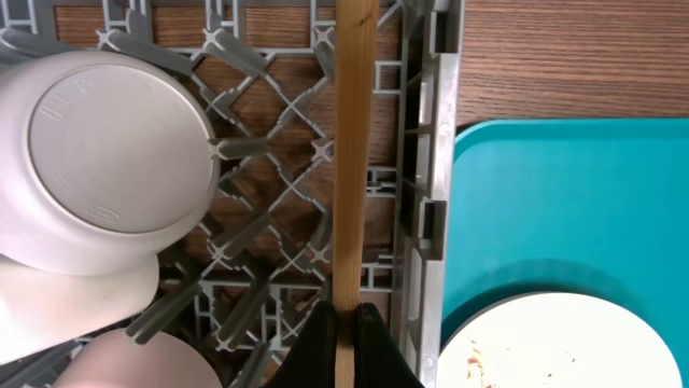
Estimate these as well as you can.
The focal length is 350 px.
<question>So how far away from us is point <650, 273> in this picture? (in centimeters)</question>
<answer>The camera is 26.4 cm from point <650, 273>.</answer>
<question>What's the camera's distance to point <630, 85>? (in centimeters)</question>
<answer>Estimated at 24.7 cm.</answer>
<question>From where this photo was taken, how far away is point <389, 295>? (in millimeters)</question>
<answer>The camera is 264 mm from point <389, 295>.</answer>
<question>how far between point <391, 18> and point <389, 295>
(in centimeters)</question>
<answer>About 19.6 cm, straight-line.</answer>
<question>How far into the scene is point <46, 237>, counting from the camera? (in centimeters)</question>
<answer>It's about 14.5 cm away.</answer>
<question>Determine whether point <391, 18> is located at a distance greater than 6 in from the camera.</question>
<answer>Yes.</answer>
